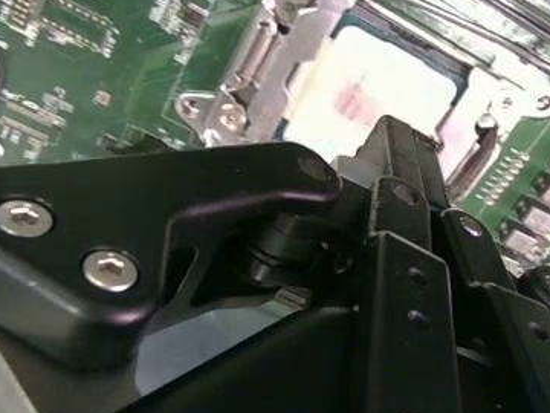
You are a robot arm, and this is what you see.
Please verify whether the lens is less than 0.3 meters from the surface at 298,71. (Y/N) Y.
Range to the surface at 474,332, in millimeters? 98 millimeters.
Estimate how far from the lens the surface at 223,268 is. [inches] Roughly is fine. 4 inches.
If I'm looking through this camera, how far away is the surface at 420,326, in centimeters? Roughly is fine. 8 centimeters.
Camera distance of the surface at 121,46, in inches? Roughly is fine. 7 inches.
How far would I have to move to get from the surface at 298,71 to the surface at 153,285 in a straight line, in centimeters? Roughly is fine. 12 centimeters.
